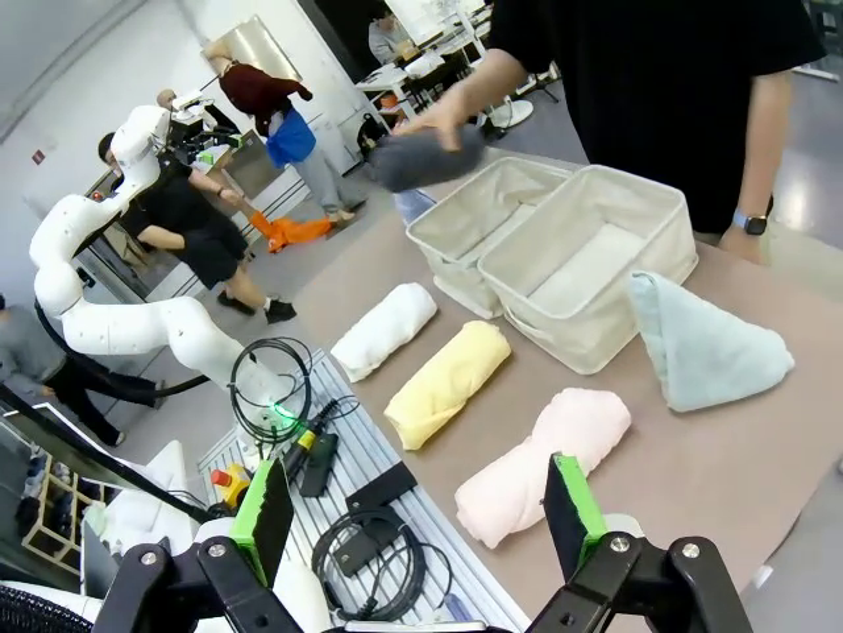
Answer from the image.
Quick check: width of the white roll at (397,319)? Give it in m. Answer: Approximately 0.088 metres.
Width across the yellow roll at (452,376), please. Give it in m. Answer: Approximately 0.087 metres.
What would a ruler say the yellow roll at (452,376) is, lengthwise? Give it in m. Answer: Approximately 0.215 metres.
Which lies at the greater depth: the white roll at (397,319) or the teal towel at (713,359)? Answer: The white roll.
